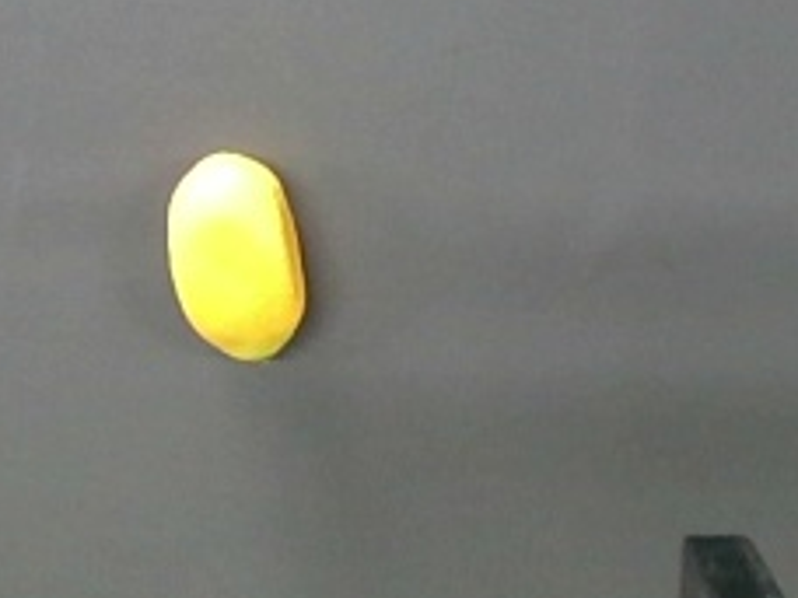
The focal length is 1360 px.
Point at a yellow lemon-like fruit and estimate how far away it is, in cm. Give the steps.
Position in the image: (236, 250)
Edge pixels: (236, 155), (236, 358)
Size in pixels = 358 - 155 = 203 px
Physical size: about 8.4 cm
Distance = focal length * physical size / size in pixels = 1360 * 8.4 / 203 = 56.3 cm
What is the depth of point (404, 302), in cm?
56.6
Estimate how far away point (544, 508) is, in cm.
58.0
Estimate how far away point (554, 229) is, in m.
0.561
